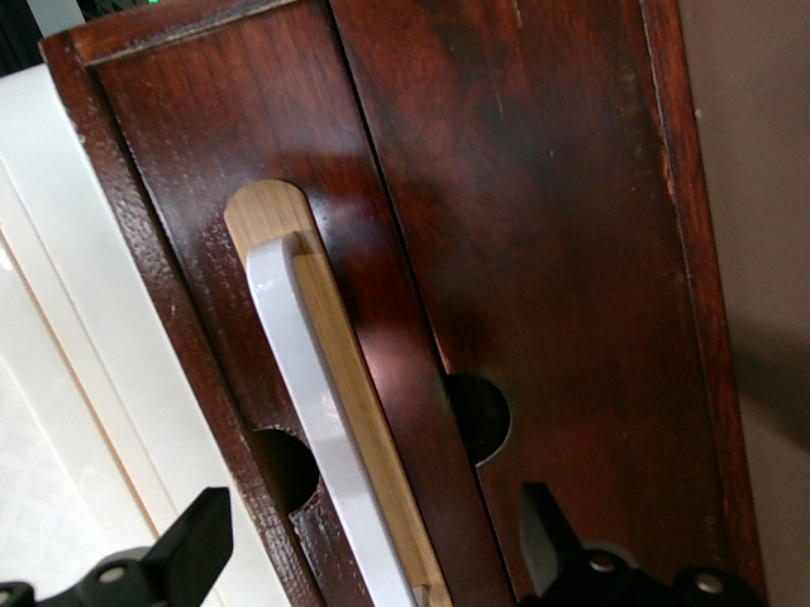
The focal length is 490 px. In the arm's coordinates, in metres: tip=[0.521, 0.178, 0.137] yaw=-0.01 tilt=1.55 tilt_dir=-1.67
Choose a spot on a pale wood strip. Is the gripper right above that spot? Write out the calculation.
Pale wood strip: at (367, 430)
Where the gripper would land: (372, 467)
Error right in the image ≈ -0.007 m
Error up in the image ≈ -0.021 m (as if seen from straight overhead; perspective puts the point's pixel above the landing spot)
Image right, in the arm's axes = (cos(yaw), sin(yaw)) = (cos(-0.01), sin(-0.01)) = (1.000, -0.010)
Image up, in the arm's axes = (-sin(yaw), cos(yaw)) = (0.010, 1.000)
Move = error right * image right + error up * image up = -0.007 * (1.000, -0.010) + (-0.021) * (0.010, 1.000) = (-0.007, -0.021) m
Goal = tip + move = (0.521, 0.178) + (-0.007, -0.021) = (0.514, 0.157) m
Distance to move = sqrt((-0.007)^2 + (-0.021)^2) = 0.022 m
Lined up (within 0.02 m)? 0.022 >= 0.02, so no
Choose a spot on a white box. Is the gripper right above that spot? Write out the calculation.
White box: at (51, 380)
Where the gripper would land: (372, 467)
Error right in the image ≈ -0.060 m
Error up in the image ≈ -0.025 m (as if seen from straight overhead; perspective puts the point's pixel above the landing spot)
Image right, in the arm's axes = (cos(yaw), sin(yaw)) = (cos(-0.01), sin(-0.01)) = (1.000, -0.010)
Image up, in the arm's axes = (-sin(yaw), cos(yaw)) = (0.010, 1.000)
Move = error right * image right + error up * image up = -0.060 * (1.000, -0.010) + (-0.025) * (0.010, 1.000) = (-0.060, -0.024) m
Goal = tip + move = (0.521, 0.178) + (-0.060, -0.024) = (0.461, 0.154) m
Distance to move = sqrt((-0.060)^2 + (-0.024)^2) = 0.065 m
Lined up (within 0.02 m)? 0.065 >= 0.02, so no
